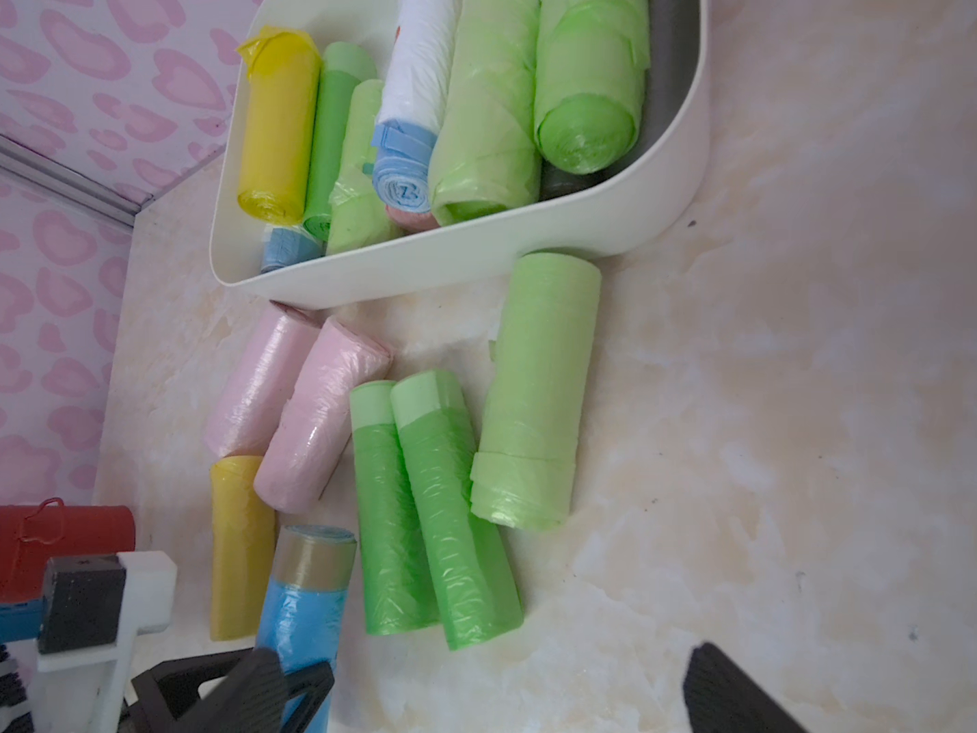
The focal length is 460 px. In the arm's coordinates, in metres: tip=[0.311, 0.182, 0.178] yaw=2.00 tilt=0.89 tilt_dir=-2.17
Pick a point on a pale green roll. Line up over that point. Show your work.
Pale green roll: at (534, 390)
Spot straight below the gripper: (656, 599)
Error right in the picture ≈ -0.041 m
Error up in the picture ≈ 0.096 m
Picture right, in the arm's axes = (cos(yaw), sin(yaw)) = (cos(2.00), sin(2.00)) = (-0.416, 0.909)
Picture up, in the arm's axes = (-sin(yaw), cos(yaw)) = (-0.909, -0.416)
Move = error right × picture right + error up × picture up = -0.041 × (-0.416, 0.909) + 0.096 × (-0.909, -0.416) = (-0.070, -0.077) m
New position = tip + move = (0.311, 0.182) + (-0.070, -0.077) = (0.241, 0.105) m
Distance to move = √((-0.070)² + (-0.077)²) = 0.104 m
Lined up before moving (within 0.02 m)? 0.104 ≥ 0.02, so no
